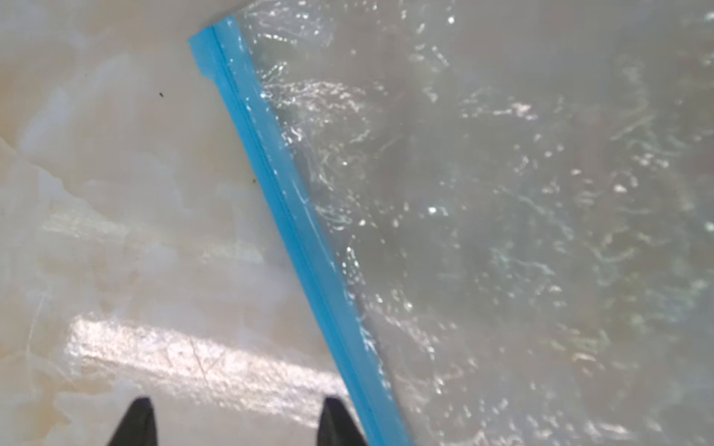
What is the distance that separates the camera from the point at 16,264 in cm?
15.2

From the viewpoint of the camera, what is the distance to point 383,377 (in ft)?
0.50

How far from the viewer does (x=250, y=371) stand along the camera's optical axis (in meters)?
0.15

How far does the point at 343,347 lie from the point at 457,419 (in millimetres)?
34

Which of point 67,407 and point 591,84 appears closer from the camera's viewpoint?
point 591,84

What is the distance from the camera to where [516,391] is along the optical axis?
5.91 inches

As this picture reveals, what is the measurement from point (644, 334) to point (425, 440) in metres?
0.06

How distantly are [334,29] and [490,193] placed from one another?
0.06 m

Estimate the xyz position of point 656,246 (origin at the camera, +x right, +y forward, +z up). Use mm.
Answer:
(68, 140, -4)

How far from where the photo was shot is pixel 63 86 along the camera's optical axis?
0.14 m

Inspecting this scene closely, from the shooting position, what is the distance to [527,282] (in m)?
0.14

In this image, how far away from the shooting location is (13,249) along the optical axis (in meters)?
0.15

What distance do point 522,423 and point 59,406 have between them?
0.14 m

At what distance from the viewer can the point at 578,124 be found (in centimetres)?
13.5

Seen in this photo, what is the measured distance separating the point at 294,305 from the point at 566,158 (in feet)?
0.26

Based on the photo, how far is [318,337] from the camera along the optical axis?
15.1cm

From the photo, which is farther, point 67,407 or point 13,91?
point 67,407

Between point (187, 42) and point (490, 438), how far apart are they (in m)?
0.13

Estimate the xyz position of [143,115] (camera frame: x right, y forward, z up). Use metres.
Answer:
(-0.065, 0.139, 0.030)

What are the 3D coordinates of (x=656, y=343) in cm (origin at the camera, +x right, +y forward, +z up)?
(6.9, 14.5, -2.5)
